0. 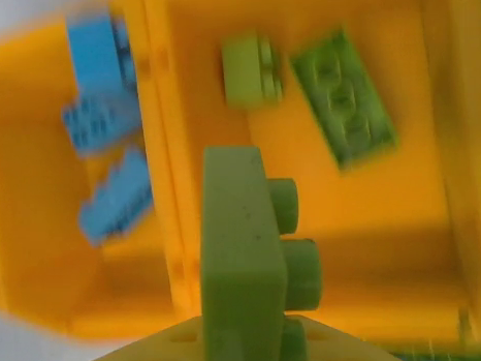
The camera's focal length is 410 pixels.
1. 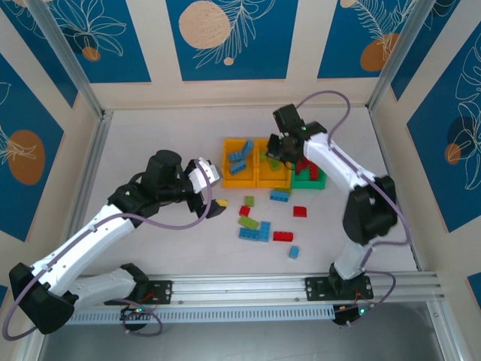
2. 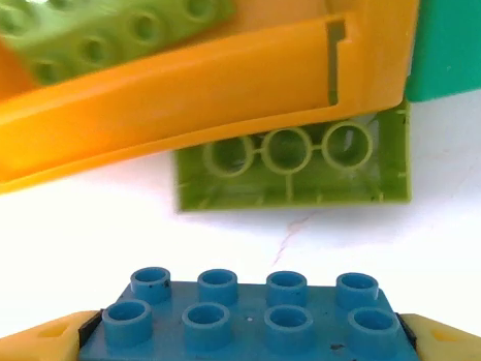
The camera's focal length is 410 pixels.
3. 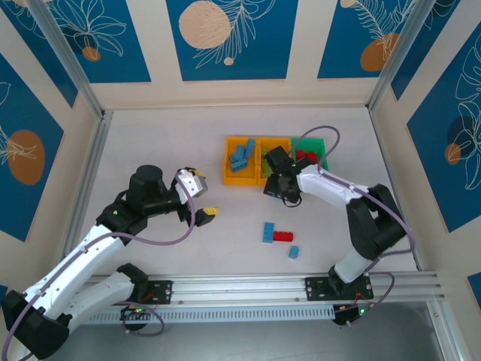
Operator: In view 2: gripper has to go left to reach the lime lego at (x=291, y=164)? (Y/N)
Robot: N
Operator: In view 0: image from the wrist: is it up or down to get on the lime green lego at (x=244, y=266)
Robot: Up
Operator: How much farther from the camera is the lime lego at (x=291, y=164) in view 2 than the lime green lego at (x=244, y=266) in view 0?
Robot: 2.4in
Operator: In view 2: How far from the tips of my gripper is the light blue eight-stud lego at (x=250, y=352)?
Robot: 0.8in
